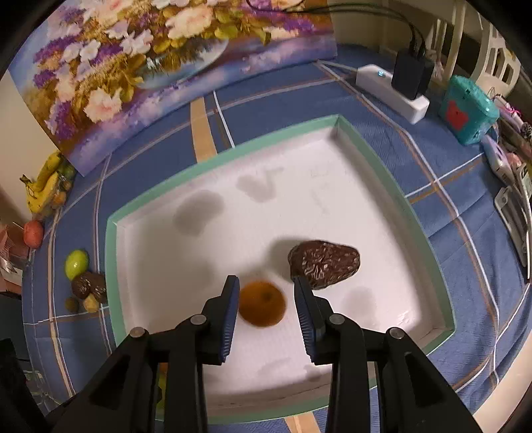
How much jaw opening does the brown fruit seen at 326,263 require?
3.3 centimeters.
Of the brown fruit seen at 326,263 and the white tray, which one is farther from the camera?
The white tray.
